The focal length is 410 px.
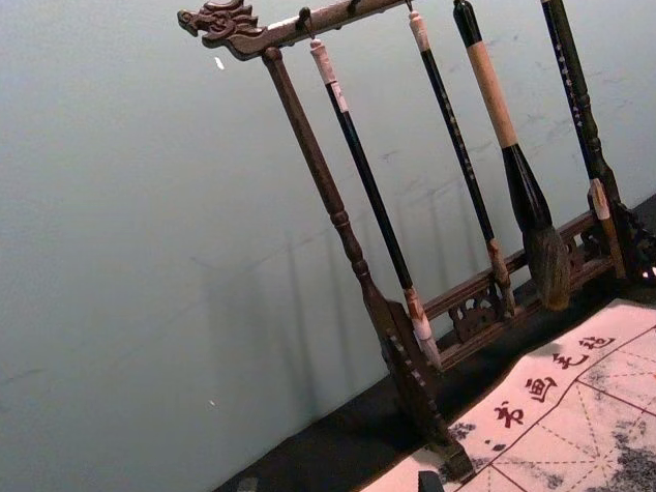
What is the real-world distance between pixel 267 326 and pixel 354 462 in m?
0.119

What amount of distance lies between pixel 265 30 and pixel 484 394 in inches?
9.58

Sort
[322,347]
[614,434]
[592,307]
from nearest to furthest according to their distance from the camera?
[614,434]
[592,307]
[322,347]

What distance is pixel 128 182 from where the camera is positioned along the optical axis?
0.292m

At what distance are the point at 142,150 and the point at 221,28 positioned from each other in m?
0.133

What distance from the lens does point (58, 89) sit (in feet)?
0.903

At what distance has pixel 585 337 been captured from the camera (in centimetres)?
25.3

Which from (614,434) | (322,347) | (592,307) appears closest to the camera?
(614,434)

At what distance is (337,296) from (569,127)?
320 mm

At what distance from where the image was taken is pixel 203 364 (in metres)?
0.316

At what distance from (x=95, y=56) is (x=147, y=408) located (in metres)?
0.257

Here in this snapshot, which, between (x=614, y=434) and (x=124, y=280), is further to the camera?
(x=124, y=280)

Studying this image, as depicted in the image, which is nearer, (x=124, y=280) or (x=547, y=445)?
(x=547, y=445)

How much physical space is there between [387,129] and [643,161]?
0.371 meters

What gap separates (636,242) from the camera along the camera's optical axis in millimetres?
278

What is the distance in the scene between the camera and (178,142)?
0.300m

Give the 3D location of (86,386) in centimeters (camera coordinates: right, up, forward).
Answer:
(-17.4, -10.1, 29.3)

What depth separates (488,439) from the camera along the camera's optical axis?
8.74 inches

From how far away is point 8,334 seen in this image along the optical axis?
0.276 meters

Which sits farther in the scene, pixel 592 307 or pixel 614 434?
pixel 592 307

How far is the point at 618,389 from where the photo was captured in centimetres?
21.2

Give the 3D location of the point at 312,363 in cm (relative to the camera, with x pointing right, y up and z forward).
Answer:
(-1.3, -9.7, 34.2)

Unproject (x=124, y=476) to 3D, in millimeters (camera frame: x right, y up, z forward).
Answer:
(-152, -172, 304)
